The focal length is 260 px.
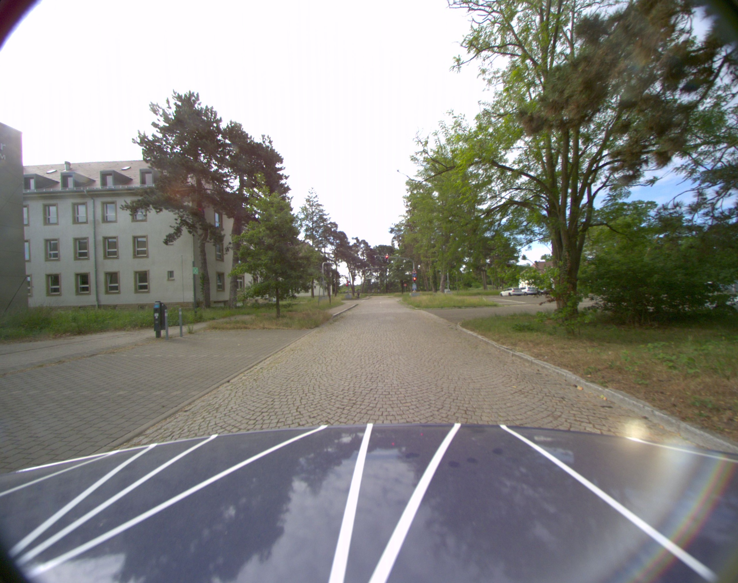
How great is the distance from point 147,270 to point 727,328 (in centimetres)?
3626

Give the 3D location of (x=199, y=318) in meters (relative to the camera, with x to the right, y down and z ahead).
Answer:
(-9.97, 1.40, 15.08)

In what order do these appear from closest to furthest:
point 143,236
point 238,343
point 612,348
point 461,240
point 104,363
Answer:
point 612,348
point 104,363
point 238,343
point 461,240
point 143,236

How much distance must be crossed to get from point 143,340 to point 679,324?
18012 mm

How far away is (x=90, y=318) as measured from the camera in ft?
38.5

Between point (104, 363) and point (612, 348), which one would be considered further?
point (104, 363)

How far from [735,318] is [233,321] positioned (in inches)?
751

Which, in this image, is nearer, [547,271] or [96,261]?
[547,271]

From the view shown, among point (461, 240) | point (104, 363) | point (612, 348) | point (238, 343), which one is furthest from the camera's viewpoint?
point (461, 240)

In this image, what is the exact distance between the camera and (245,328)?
12.1 metres

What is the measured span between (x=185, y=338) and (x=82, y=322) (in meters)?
5.20

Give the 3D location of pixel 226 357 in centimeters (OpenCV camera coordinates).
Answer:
(-413, 182, 743)

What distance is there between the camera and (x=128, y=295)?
25.3 m

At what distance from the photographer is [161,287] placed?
2520cm

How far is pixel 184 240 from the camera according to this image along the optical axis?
984 inches

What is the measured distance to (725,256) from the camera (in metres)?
6.49

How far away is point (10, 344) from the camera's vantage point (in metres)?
9.00

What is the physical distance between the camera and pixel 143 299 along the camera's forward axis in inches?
995

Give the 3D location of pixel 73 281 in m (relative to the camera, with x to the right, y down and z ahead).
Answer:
(-29.27, -1.23, 25.52)

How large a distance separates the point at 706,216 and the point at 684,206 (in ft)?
1.71

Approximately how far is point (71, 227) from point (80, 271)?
4.36 m

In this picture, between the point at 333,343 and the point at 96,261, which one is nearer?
the point at 333,343

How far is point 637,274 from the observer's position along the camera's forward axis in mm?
6999
